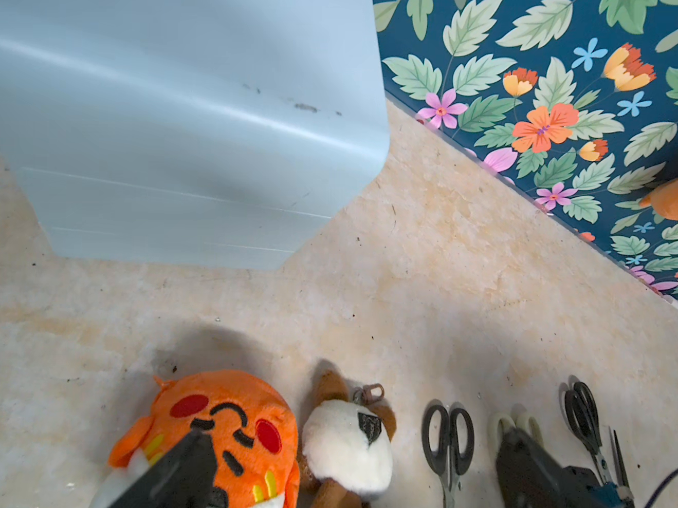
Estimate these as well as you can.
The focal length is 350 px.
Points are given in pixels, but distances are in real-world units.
A straight line from the point at <578, 130> to the point at <314, 217> would be 44 centimetres long.
Depth-wise, of the point at <470, 489> and the point at <49, 282>, the nearer is the point at <49, 282>.
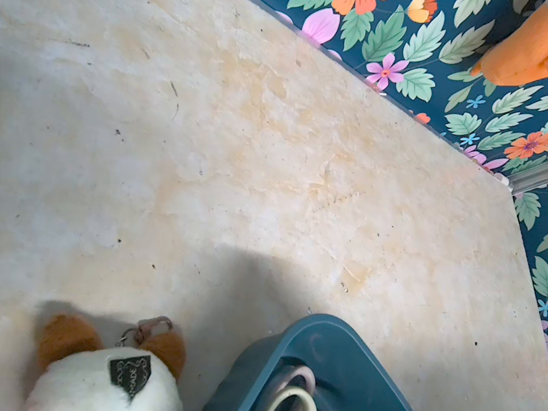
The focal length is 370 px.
A straight line from the point at <77, 317> to the point at <15, 400> would be 4 centimetres long.
Depth-wise, of the point at <392, 205> and the point at <90, 24>, the nearer is the point at <90, 24>.
